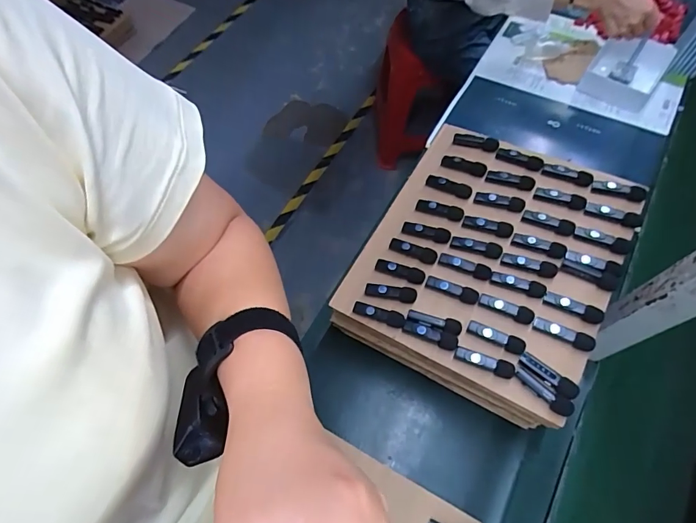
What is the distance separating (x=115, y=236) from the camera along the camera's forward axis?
227mm

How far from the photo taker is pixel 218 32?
2104 millimetres

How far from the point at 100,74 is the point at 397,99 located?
139.4 centimetres

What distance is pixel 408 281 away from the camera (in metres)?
0.55

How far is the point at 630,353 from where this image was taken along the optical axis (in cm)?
64.3

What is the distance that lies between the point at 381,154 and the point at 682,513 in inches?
54.23

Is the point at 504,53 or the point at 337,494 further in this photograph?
the point at 504,53

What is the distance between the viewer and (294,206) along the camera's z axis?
5.448ft

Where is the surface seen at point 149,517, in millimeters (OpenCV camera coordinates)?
(-132, 171, 281)

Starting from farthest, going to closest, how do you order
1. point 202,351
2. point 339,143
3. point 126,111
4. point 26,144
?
point 339,143 > point 202,351 > point 126,111 > point 26,144

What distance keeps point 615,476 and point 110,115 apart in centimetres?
77.2

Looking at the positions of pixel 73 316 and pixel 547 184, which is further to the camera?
pixel 547 184

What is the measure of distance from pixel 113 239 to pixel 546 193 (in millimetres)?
526

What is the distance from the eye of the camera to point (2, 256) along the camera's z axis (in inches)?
6.67

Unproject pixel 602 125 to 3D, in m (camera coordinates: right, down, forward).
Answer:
(0.494, -0.263, 0.815)

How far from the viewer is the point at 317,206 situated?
1.67 metres

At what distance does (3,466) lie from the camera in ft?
0.58

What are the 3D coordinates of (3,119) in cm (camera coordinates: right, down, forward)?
(-13.2, -5.4, 16.1)

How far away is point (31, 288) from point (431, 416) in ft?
1.80

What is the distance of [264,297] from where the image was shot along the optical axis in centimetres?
29.8

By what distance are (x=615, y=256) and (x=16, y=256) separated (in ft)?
1.92

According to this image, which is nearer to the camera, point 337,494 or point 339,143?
point 337,494

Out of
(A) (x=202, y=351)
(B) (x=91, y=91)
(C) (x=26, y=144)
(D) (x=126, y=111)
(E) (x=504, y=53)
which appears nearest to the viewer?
(C) (x=26, y=144)
